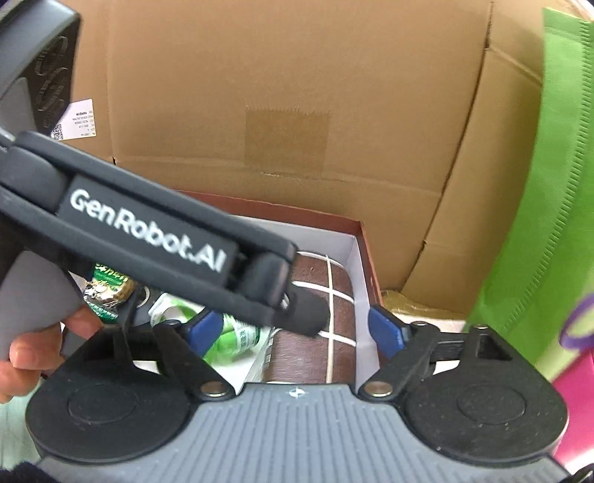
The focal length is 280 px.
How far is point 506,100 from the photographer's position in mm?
175

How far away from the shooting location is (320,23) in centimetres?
15.4

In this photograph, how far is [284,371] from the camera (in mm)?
149

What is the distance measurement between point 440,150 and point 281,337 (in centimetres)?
20.5

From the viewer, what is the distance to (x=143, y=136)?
203 mm

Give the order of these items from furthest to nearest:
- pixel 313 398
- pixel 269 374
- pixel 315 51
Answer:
pixel 315 51, pixel 269 374, pixel 313 398

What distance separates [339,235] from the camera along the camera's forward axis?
24.2cm

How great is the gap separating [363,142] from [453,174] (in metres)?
0.096

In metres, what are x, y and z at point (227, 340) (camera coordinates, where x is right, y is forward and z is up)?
(-0.053, 0.188, -0.069)

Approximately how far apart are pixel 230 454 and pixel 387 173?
0.236 m

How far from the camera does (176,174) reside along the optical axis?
0.227 meters

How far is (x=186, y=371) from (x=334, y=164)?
7.95 inches

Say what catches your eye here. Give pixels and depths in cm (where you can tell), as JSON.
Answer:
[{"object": "case", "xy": [329, 330]}, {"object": "box", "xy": [361, 238], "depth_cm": 22.1}]

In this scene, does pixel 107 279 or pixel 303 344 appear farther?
pixel 107 279

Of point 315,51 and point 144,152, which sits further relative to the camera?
point 144,152

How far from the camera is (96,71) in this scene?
0.158 meters

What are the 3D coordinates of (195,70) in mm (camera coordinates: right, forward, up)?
(-82, 173, 137)

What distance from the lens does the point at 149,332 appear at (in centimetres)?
7.9
